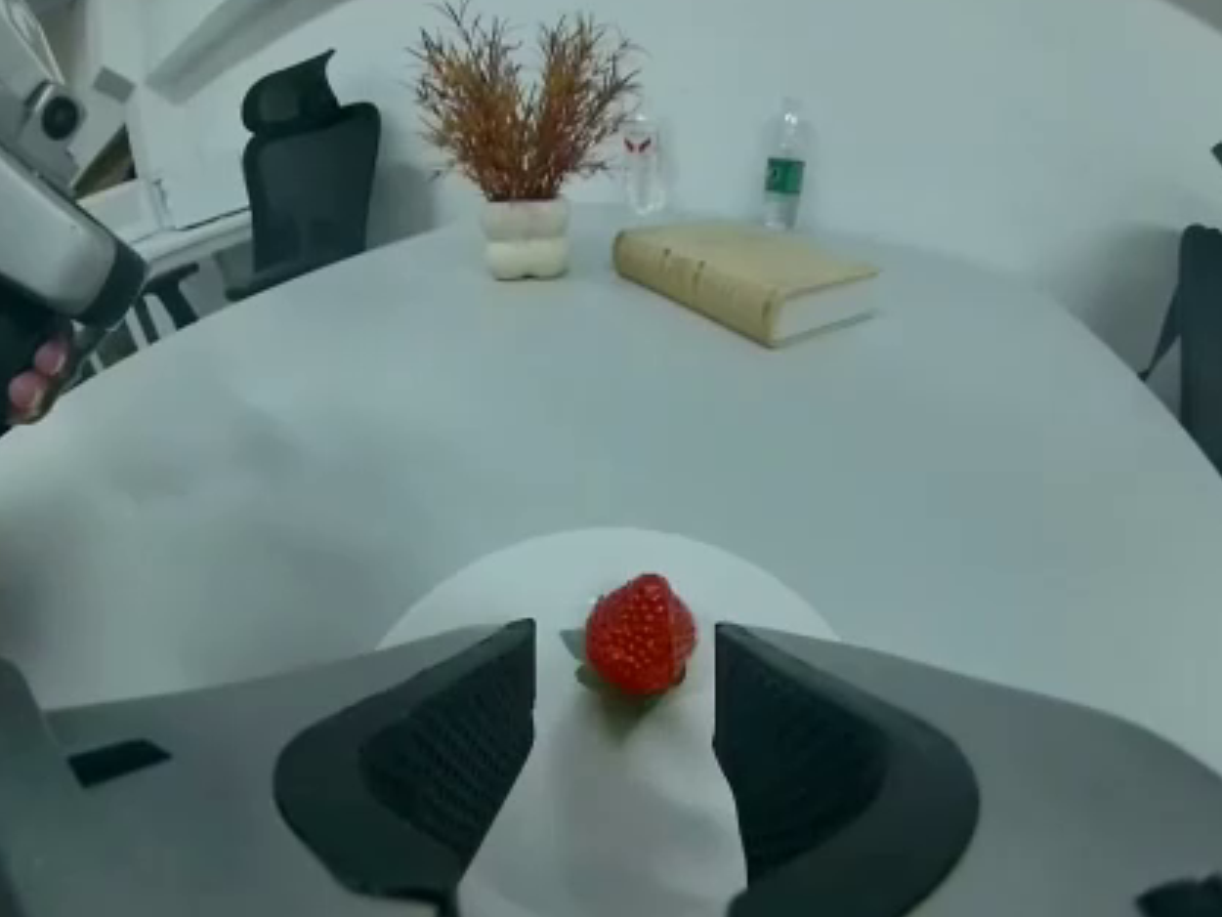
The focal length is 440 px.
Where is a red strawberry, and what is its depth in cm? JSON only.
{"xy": [643, 634], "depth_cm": 11.3}
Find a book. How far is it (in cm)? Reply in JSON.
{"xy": [742, 285], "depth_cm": 32.3}
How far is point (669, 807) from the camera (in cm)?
8.9
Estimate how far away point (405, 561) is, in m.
0.16
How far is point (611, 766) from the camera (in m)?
0.10
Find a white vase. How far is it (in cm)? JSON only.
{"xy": [523, 215], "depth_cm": 40.9}
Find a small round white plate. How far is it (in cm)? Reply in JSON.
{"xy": [455, 596], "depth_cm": 14.0}
